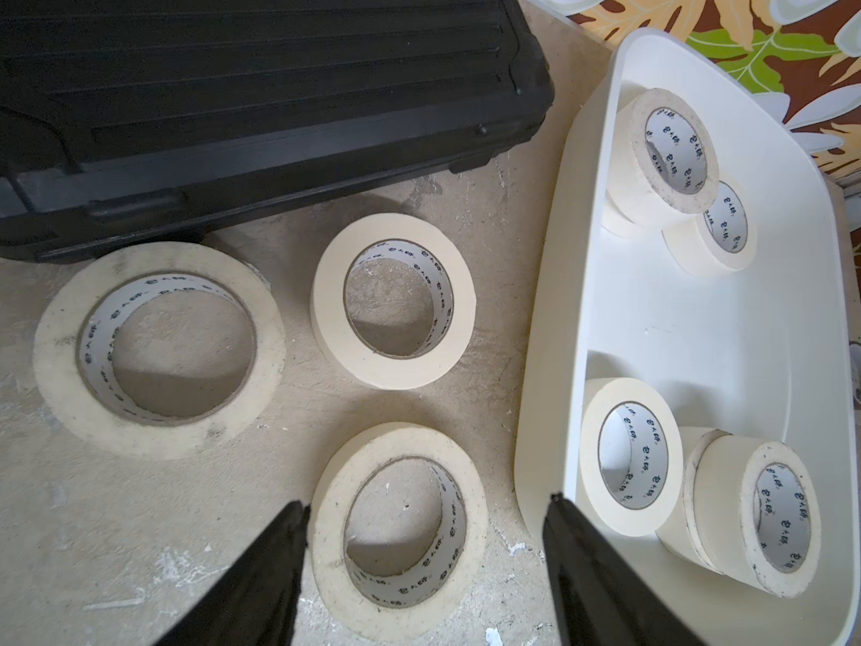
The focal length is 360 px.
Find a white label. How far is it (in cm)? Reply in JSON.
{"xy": [672, 144], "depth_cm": 36.6}
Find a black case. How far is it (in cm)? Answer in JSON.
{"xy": [120, 122], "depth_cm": 16.9}
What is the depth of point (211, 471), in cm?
22.4
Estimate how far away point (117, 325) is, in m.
0.214
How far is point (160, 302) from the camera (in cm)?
22.8
